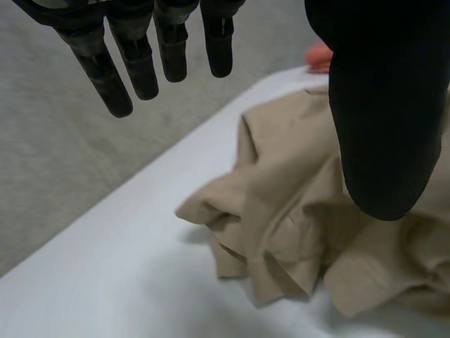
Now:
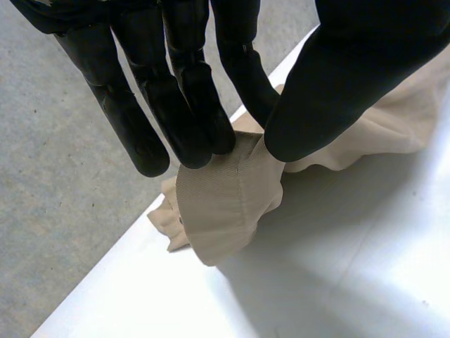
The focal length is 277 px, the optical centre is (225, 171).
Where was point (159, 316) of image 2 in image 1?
out of view
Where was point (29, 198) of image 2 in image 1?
out of view
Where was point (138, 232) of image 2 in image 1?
[48, 256]
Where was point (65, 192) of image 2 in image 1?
out of view
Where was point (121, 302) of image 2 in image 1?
out of view
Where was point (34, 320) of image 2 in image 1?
out of view
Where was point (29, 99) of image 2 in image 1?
out of view
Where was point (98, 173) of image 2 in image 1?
[10, 180]
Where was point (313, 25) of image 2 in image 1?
[266, 74]
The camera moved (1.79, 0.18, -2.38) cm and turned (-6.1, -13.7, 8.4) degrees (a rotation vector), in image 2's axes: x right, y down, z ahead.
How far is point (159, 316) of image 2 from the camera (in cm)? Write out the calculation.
In image 1: out of view, so can't triangulate
Depth by eye ≈ 37.3 cm
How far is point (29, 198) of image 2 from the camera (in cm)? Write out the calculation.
In image 1: out of view, so can't triangulate
Depth by eye ≈ 57.3 cm
